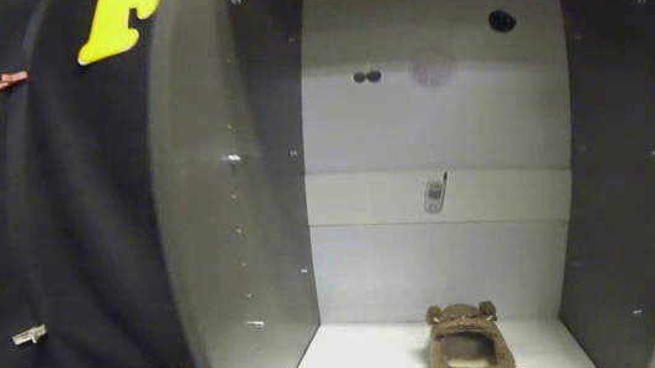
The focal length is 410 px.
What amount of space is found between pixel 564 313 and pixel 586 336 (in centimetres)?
8.3

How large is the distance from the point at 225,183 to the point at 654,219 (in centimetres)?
34.9

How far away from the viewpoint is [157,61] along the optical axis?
234mm

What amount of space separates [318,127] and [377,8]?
7.82 inches

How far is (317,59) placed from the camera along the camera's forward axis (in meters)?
0.518

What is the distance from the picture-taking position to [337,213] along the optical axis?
541 millimetres

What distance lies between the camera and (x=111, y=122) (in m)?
0.761

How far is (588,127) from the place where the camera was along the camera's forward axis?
392mm

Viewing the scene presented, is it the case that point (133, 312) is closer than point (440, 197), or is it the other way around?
point (440, 197)

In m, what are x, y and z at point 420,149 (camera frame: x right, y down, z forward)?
(0.115, -0.051, 0.505)

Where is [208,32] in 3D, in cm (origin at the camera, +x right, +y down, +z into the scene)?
(-9.5, -13.2, 28.1)

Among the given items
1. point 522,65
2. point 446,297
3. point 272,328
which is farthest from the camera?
point 446,297

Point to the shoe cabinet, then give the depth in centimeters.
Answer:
(233, 197), 33.1 centimeters

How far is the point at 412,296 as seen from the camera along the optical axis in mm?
533

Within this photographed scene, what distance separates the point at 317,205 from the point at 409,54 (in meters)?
0.256

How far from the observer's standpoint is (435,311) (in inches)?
19.08

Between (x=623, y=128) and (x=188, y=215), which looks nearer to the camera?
(x=188, y=215)

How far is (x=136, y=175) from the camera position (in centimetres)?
75.9
